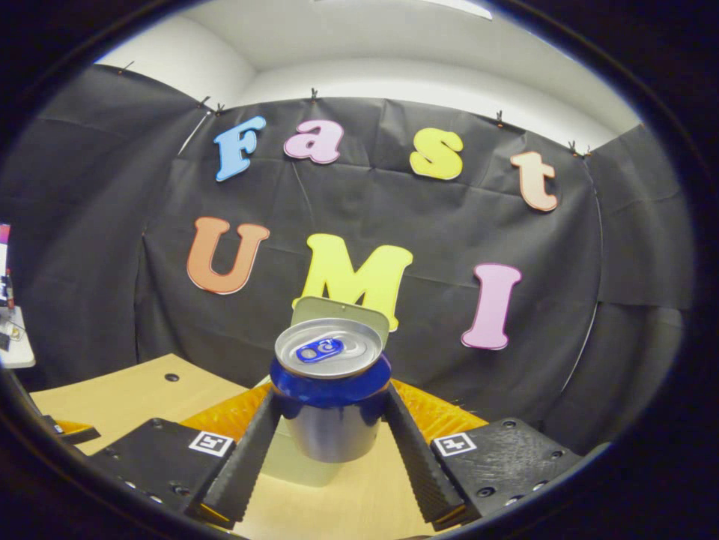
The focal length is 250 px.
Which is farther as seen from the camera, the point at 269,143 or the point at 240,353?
the point at 269,143

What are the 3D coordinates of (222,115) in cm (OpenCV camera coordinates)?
(-64.0, -88.0, 79.6)

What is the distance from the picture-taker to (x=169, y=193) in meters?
0.74

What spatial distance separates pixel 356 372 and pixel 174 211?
1.05 metres

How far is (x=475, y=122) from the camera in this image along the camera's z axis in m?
0.69

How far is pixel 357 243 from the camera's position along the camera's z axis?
30.14 inches

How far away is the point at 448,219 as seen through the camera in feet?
2.40

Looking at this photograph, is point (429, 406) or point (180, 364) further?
point (180, 364)

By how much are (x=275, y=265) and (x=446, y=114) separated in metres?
0.94

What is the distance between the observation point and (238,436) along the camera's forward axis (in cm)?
6.4

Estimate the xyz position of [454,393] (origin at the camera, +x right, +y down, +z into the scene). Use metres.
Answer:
(0.330, 0.460, 0.662)

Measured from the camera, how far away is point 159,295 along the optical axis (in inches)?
28.40

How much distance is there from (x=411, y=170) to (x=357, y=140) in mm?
241

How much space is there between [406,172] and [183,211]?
873 millimetres

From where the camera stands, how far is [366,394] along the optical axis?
0.312ft

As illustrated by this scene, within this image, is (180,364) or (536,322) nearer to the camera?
(536,322)

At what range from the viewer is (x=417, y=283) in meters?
0.73

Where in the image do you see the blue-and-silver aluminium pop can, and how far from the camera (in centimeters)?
(328, 391), 9.0 centimeters
